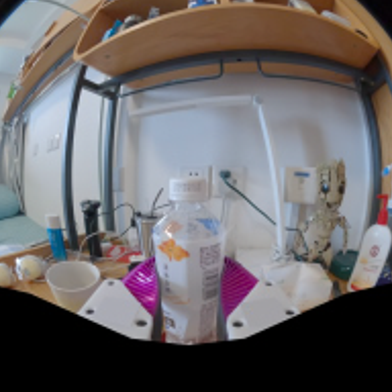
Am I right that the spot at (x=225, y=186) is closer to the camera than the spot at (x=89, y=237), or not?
no
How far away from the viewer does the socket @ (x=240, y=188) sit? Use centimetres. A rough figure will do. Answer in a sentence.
From the viewpoint of this photo, the socket @ (x=240, y=188) is 45 centimeters away.
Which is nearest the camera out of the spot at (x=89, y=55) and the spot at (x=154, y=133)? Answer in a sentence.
Out of the spot at (x=89, y=55) and the spot at (x=154, y=133), closest to the camera is the spot at (x=89, y=55).
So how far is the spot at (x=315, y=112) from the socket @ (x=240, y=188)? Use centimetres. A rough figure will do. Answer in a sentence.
The distance from the spot at (x=315, y=112) to the socket @ (x=240, y=188) is 30 centimeters.
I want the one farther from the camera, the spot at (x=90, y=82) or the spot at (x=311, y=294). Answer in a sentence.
From the camera's viewpoint, the farther of the spot at (x=90, y=82) and the spot at (x=311, y=294) is the spot at (x=90, y=82).
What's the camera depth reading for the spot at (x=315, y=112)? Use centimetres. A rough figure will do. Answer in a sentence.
In camera coordinates, the spot at (x=315, y=112) has a depth of 36 centimeters.
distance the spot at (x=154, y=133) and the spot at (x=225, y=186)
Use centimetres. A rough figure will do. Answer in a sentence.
The straight-line distance between the spot at (x=154, y=133) and the spot at (x=225, y=186) is 27 centimeters.
